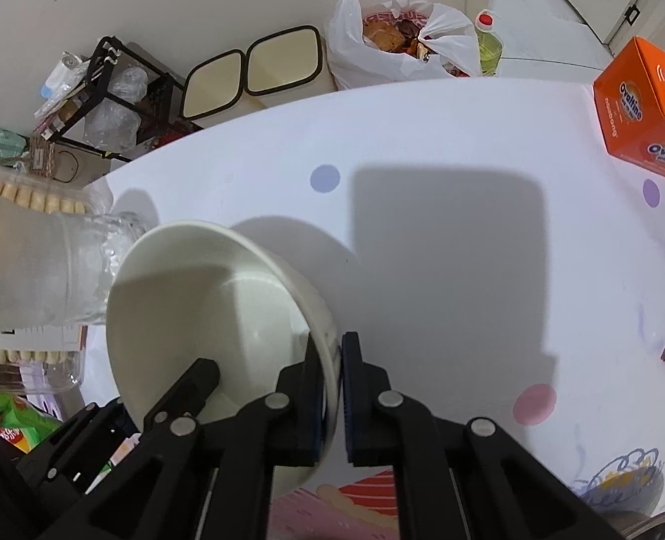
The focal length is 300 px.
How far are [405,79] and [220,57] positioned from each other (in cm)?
56.2

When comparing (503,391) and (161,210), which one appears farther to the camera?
(161,210)

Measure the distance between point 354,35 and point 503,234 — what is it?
24.08 inches

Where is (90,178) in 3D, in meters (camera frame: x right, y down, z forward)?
(-1.101, -0.412, 1.000)

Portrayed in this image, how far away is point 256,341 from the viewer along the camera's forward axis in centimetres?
15.0

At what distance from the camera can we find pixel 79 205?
0.582ft

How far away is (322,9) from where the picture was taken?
1.844ft

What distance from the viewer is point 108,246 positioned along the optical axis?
0.460 ft

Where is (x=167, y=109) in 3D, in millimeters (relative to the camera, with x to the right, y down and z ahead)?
(-489, -475, 707)

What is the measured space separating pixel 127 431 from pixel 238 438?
0.353ft

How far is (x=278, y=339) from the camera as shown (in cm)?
14.6

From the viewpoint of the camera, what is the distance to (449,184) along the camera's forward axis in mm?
128

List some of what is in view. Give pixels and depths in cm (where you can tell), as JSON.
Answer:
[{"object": "orange Ovaltine box", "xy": [663, 118]}, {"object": "white patterned table", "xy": [442, 251], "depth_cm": 13.0}, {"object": "plastic bag", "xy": [393, 40], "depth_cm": 62.3}]

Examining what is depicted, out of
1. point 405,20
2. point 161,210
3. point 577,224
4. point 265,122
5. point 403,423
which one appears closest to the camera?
point 403,423

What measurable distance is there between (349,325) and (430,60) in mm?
588

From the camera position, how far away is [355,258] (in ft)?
0.46

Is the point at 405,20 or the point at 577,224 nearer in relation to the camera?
the point at 577,224

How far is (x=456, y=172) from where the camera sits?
127 mm
